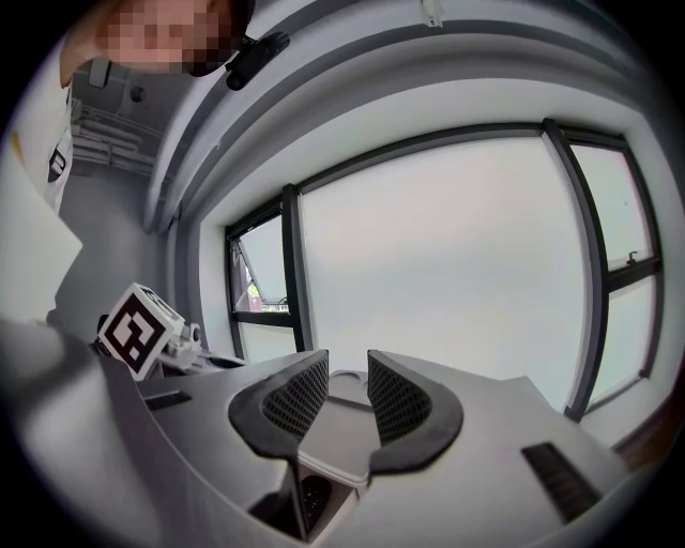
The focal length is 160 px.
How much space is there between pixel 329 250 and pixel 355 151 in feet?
1.91

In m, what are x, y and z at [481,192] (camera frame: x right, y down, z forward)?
(0.644, -0.380, 0.580)

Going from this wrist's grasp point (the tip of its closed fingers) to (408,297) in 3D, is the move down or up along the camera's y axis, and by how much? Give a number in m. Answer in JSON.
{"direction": "down", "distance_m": 0.065}

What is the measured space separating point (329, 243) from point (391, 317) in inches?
21.17

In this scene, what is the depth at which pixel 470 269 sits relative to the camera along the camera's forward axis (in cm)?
61.9

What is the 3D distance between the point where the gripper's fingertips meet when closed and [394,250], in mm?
734

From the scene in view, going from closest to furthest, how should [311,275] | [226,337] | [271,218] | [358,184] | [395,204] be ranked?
[395,204], [358,184], [311,275], [271,218], [226,337]

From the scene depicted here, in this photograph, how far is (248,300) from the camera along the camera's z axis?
1489mm

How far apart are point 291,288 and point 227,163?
1.03 metres

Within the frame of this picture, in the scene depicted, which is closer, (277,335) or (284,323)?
(284,323)

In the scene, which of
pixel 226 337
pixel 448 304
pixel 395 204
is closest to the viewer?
pixel 448 304

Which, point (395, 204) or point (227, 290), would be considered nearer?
point (395, 204)

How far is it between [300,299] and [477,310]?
923mm

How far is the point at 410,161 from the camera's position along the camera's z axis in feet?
2.38

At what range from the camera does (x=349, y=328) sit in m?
0.88

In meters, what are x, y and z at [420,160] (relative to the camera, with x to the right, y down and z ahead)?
(0.398, -0.593, 0.704)

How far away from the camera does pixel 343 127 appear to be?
0.58m

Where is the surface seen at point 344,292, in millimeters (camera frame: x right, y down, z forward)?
(-2, 113, 897)

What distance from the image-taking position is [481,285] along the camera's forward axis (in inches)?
23.42

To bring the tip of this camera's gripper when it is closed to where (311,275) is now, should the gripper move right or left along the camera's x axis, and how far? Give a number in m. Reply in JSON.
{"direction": "left", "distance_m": 0.194}

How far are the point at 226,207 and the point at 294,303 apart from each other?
946mm

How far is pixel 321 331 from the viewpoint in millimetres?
964

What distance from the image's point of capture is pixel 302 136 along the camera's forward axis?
1.988 feet

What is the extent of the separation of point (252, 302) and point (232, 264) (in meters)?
0.42

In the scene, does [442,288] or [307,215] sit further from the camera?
[307,215]

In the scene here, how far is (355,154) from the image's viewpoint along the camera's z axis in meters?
0.79

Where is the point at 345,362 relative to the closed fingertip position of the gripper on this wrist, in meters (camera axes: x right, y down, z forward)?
(0.012, 0.484, 0.786)
